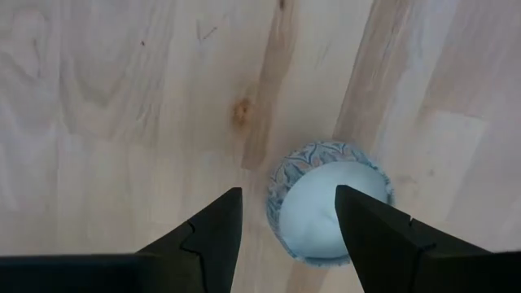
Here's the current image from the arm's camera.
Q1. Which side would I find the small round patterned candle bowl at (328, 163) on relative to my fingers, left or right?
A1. To center on the small round patterned candle bowl at (328, 163), the arm must translate right.

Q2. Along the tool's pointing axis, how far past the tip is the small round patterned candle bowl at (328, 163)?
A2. In the gripper's forward direction, the gap from the tips to the small round patterned candle bowl at (328, 163) measures 18 mm.

